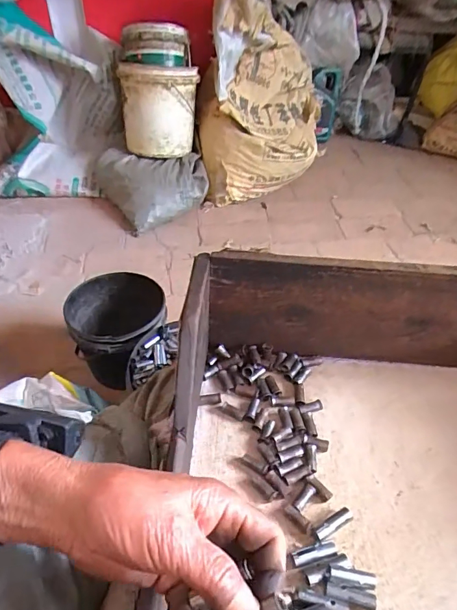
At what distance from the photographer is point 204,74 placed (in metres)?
1.61

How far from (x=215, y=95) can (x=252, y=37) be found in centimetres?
22.6

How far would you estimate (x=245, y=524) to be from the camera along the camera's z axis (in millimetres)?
228

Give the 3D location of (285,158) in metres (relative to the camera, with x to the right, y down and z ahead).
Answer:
(0.204, -0.520, 1.531)

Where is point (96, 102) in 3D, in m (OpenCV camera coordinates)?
(-0.511, -0.777, 1.639)

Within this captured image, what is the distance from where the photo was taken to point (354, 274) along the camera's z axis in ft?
1.32

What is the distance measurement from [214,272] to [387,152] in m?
1.97

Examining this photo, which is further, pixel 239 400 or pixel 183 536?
pixel 239 400

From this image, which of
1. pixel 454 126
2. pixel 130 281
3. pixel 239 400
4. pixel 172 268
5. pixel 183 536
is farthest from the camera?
pixel 454 126

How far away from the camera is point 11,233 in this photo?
135.1 centimetres

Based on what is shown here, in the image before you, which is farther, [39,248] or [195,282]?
[39,248]

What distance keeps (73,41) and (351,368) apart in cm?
156.4

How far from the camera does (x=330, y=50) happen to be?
85.33 inches

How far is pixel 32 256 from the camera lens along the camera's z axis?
1279 millimetres

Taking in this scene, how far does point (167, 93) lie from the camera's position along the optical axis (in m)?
1.42

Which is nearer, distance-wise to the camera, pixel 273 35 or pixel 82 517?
pixel 82 517

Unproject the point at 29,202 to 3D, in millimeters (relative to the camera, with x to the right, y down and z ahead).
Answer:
(-714, -363, 1493)

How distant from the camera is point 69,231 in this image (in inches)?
54.76

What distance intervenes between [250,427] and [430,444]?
177mm

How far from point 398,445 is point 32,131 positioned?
5.024ft

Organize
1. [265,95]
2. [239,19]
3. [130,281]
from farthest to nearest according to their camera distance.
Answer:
[265,95] > [239,19] > [130,281]

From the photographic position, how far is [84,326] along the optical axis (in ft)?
3.08

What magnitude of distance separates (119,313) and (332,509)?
2.319ft
